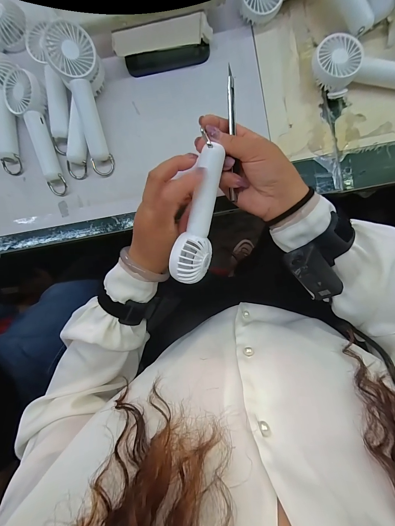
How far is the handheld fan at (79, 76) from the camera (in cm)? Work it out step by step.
Opposite edges: (49, 23), (113, 172)
Real size ≈ 21.4 cm
Apparent size = √((113 − 49)² + (172 − 23)²) = 162 px
Focal length ≈ 240 px
Depth = focal length × real size / apparent size = 240 × 21.4 / 162 = 31.7 cm
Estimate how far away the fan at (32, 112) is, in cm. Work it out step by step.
Opposite edges: (23, 68), (54, 194)
Real size ≈ 18.2 cm
Apparent size = √((54 − 23)² + (194 − 68)²) = 130 px
Depth = focal length × real size / apparent size = 240 × 18.2 / 130 = 33.6 cm
